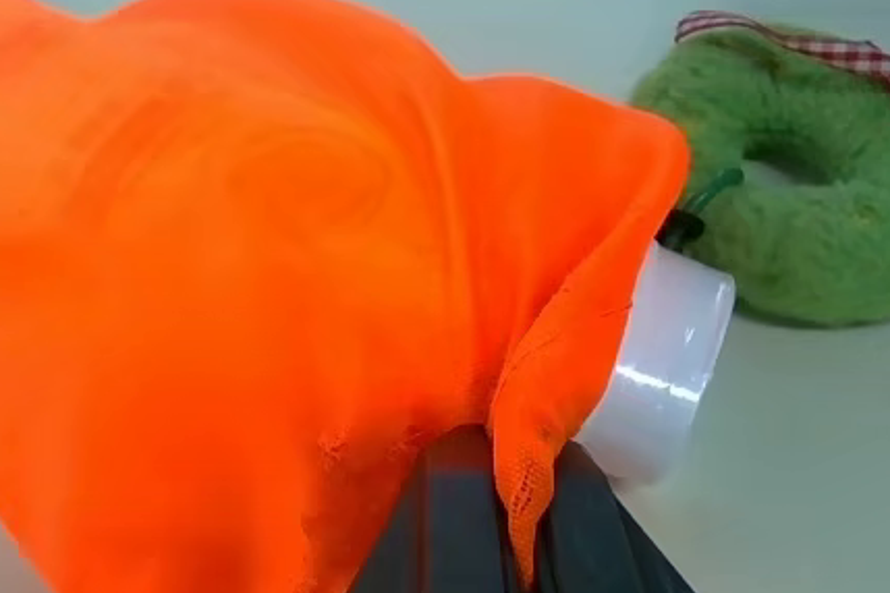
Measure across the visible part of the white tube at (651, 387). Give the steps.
Real span ≈ 3.4 cm
Endpoints: (617, 477), (700, 264)
Span in pixels = √((700 − 617)² + (477 − 264)²) = 229 px
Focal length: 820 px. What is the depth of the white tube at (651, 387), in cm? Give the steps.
Depth = focal length × real span ÷ span in pixels = 820 × 3.4 ÷ 229 = 12.2 cm
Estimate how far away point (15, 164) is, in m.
0.126
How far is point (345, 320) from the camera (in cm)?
10.4
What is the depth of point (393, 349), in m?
0.102
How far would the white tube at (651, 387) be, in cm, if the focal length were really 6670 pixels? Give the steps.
Depth = focal length × real span ÷ span in pixels = 6670 × 3.4 ÷ 229 = 99.0 cm
